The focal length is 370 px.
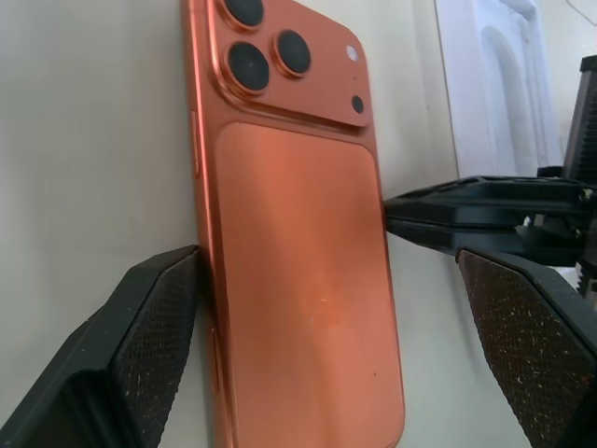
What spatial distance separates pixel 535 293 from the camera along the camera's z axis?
0.07 meters

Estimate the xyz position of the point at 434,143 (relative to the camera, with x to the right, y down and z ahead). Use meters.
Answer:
(0.073, -0.044, 0.195)

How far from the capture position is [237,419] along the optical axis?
0.09 m

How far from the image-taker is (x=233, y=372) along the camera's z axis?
0.296 feet

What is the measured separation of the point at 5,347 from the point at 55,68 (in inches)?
2.54

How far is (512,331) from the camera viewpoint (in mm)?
74

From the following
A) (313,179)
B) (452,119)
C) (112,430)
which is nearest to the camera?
(112,430)

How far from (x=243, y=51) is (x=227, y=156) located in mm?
32

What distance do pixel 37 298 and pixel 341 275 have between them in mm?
81

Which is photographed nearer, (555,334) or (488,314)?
(555,334)

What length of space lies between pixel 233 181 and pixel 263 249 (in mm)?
20

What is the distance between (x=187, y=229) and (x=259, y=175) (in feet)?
0.09

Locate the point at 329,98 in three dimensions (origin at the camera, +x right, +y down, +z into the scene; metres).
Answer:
(0.010, -0.042, 0.120)

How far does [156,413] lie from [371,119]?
4.61 inches

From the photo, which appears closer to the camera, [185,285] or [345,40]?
[185,285]

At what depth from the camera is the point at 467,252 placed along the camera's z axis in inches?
3.85

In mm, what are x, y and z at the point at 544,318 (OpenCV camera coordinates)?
(44, 17, 64)

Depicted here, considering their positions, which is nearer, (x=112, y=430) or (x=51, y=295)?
(x=112, y=430)

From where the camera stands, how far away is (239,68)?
0.10 metres

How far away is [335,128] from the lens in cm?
12.5

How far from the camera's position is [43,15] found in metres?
0.09

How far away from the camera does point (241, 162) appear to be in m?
0.10

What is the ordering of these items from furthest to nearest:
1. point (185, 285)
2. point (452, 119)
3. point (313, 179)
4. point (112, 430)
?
point (452, 119) > point (313, 179) > point (185, 285) > point (112, 430)
